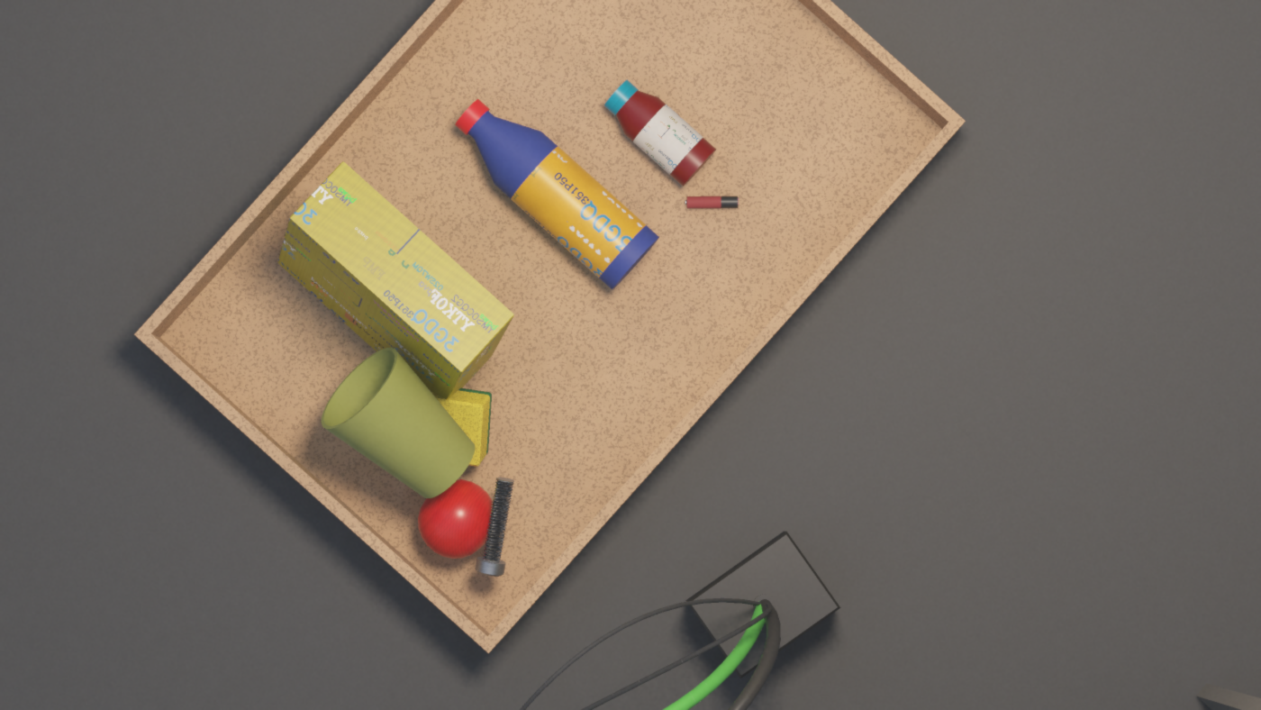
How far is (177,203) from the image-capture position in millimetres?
3811

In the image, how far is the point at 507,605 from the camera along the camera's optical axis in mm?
3794

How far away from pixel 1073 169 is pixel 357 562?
2.295ft

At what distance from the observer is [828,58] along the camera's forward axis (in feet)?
12.506

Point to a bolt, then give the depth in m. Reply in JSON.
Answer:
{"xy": [496, 530], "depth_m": 3.737}

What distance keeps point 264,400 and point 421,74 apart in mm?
310

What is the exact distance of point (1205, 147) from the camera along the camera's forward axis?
3.811 m

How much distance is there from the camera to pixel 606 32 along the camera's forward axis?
381.3 cm

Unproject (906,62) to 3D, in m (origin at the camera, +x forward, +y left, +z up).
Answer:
(3.814, -0.237, 0.251)

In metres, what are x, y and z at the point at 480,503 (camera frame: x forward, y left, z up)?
(3.741, 0.126, -0.125)

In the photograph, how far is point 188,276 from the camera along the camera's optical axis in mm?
3734

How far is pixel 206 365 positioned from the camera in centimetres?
380.3

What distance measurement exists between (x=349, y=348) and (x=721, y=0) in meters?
0.437

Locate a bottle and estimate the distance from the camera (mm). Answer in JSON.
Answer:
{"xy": [559, 195], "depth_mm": 3747}

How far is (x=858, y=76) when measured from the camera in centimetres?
381.1

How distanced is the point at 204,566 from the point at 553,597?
0.299 metres
